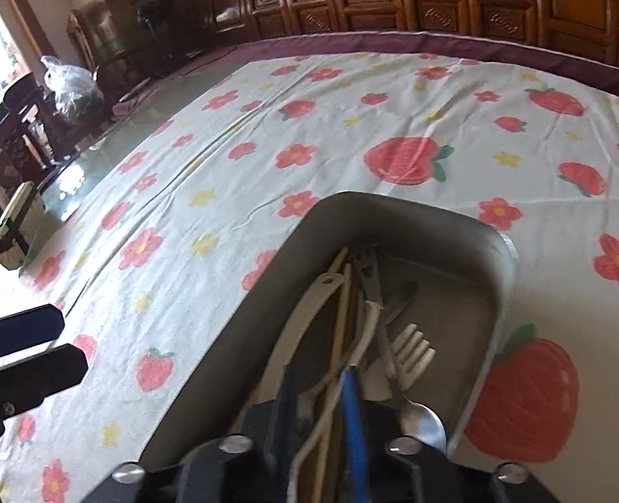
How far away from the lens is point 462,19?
0.869 metres

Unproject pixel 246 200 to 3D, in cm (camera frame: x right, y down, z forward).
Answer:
(-6.0, -4.9, 33.0)

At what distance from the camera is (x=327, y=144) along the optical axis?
0.360 meters

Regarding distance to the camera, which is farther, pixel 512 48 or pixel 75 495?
pixel 512 48

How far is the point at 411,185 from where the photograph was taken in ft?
0.935

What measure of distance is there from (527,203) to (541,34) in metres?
0.967

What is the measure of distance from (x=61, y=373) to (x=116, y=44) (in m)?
1.928

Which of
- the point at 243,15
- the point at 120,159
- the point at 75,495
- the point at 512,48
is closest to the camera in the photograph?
the point at 75,495

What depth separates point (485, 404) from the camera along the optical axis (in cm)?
15.9

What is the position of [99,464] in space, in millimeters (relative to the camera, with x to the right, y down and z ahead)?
(-157, 149, 187)

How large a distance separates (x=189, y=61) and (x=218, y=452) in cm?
176.7

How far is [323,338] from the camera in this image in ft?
0.690

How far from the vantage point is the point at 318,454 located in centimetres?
15.1

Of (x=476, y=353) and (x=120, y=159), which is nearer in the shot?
(x=476, y=353)

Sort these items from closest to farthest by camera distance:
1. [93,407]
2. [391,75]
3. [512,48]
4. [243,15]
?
[93,407] → [391,75] → [512,48] → [243,15]

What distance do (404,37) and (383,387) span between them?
1.090 metres

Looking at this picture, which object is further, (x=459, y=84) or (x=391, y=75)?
(x=391, y=75)

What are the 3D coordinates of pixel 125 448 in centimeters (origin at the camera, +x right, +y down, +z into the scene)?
(-13.1, 13.2, 19.2)

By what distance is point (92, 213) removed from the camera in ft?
1.414

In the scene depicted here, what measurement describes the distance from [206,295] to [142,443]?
122mm

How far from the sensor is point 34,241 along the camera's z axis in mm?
464

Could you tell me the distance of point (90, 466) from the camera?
0.186 metres

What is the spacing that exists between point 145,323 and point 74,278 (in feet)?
0.533
